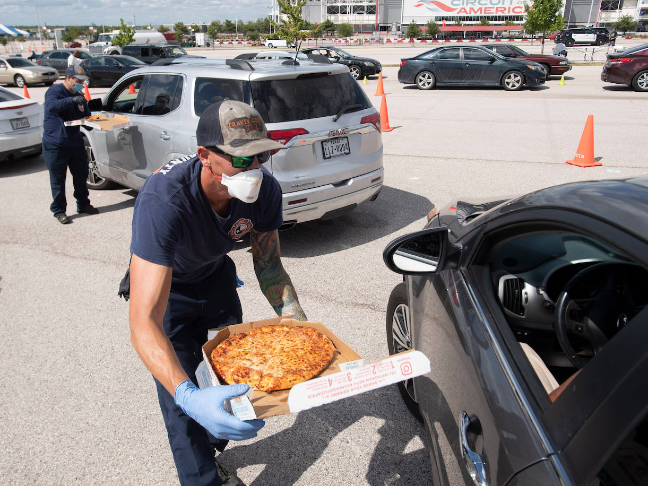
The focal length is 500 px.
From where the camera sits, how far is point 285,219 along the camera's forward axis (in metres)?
4.92

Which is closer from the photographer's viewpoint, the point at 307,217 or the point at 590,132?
the point at 307,217

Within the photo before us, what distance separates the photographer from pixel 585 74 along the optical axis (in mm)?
22380

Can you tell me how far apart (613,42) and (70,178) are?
48259 millimetres

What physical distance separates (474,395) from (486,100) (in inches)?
607

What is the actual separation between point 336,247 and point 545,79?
15244 millimetres

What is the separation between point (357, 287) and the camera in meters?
4.56

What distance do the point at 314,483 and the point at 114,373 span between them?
170cm

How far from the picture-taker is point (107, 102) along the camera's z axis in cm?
668

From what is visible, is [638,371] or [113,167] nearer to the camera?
[638,371]

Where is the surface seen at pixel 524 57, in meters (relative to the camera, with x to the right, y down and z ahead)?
(7.50, -6.97, 18.38)

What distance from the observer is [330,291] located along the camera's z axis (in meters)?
4.52

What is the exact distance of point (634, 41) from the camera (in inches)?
2089

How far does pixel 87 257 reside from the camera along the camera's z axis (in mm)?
5381

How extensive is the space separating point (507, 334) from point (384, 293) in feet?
8.83

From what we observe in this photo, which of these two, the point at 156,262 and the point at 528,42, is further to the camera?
the point at 528,42

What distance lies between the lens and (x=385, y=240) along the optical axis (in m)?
5.54

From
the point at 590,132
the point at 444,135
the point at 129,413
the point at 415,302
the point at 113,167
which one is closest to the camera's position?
the point at 415,302

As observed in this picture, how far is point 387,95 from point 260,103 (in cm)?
1319

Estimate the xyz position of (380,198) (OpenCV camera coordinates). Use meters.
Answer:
(0.79, -0.63, 6.94)

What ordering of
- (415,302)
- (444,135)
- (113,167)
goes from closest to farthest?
(415,302), (113,167), (444,135)

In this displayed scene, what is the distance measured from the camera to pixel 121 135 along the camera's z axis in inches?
243

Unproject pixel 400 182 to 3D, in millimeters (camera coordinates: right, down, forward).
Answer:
(1177, -926, 7595)
